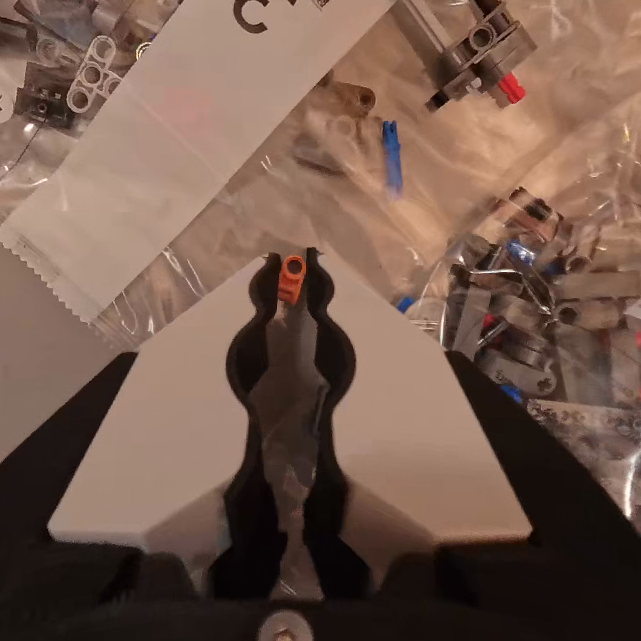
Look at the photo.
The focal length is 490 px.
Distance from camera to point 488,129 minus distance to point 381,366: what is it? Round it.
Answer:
Something like 6 centimeters.
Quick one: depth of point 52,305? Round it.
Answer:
Close to 15 centimeters.
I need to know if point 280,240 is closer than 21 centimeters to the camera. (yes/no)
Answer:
Yes.
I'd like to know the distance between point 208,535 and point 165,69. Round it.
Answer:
Looks like 12 centimeters.
